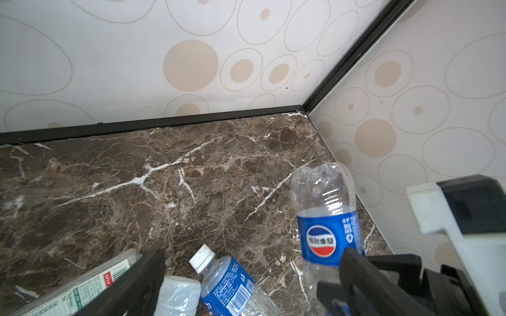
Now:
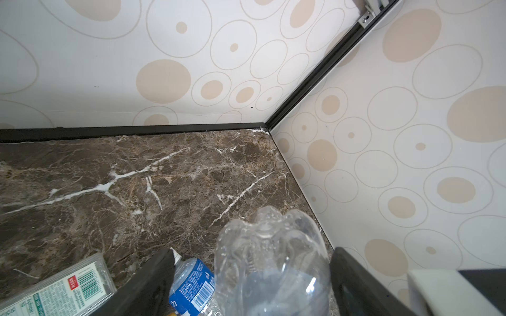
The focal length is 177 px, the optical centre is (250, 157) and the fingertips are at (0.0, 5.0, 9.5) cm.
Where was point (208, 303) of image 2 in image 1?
[244, 309]
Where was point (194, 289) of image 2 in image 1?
[229, 292]
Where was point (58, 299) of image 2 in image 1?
[95, 295]
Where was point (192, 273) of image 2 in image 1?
[226, 275]
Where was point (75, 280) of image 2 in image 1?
[110, 276]
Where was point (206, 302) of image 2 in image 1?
[242, 308]
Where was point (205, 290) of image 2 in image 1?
[241, 294]
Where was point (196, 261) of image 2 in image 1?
[230, 261]
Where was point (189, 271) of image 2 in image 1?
[224, 272]
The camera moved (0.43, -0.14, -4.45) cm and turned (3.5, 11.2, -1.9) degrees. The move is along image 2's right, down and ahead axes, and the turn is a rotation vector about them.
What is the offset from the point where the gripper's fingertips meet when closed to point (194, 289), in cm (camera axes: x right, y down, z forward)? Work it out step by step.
Match in image 1: (229, 292)
Lens distortion: small
Without the rotation = (229, 292) rotated by (-3.5, -11.2, 1.9) degrees = (185, 316)
Parallax in y = 316 - 289 = 27 px
Pixels from centre = 316 - 157 = 159 px
Depth = (focal length * move down - pixels from centre * move ahead) / parallax = (177 * (-0.14) - 159 * (-4.45)) / 27 = (-24.78 - (-707.55)) / 27 = 682.77 / 27 = 25.3 cm
Right of the camera ≈ -8.1 cm
Down from the camera ≈ 17.6 cm
From the fingertips = (right, down, depth) - fingertips = (-8.1, 17.6, 25.3) - (0.0, 5.0, 9.5) = (-8.1, 12.6, 15.8) cm
Is that point where the fingertips would close? no
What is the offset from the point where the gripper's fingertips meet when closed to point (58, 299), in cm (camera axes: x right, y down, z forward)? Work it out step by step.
Match in image 1: (95, 295)
Lens distortion: small
Without the rotation = (95, 295) rotated by (-3.5, -11.2, 1.9) degrees = (0, 344)
Parallax in x = 0 - 58 = -58 px
Pixels from centre = 0 - 250 = -250 px
Depth = (focal length * move right - pixels from centre * move ahead) / parallax = (177 * 0.43 - (-250) * (-4.45)) / (-58) = (76.11 - 1112.5) / (-58) = -1036.39 / (-58) = 17.9 cm
Right of the camera ≈ -19.5 cm
Down from the camera ≈ 13.5 cm
From the fingertips = (right, down, depth) - fingertips = (-19.5, 13.5, 17.9) - (0.0, 5.0, 9.5) = (-19.5, 8.5, 8.4) cm
Is that point where the fingertips would close? no
